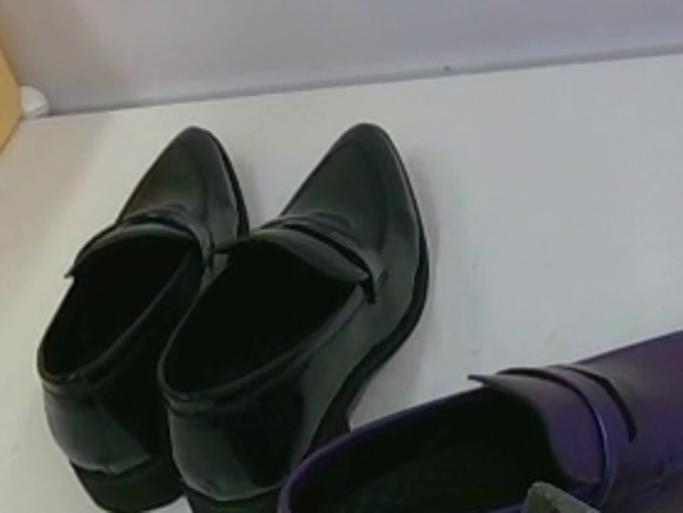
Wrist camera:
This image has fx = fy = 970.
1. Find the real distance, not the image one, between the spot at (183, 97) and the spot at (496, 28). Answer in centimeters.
27.1 cm
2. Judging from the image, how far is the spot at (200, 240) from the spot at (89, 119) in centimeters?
33.7 cm
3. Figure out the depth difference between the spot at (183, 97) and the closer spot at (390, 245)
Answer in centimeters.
28.1 cm
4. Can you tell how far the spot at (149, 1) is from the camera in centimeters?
80.1 cm
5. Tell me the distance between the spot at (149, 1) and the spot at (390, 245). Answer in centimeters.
35.4 cm
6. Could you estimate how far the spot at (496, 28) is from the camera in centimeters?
77.3 cm
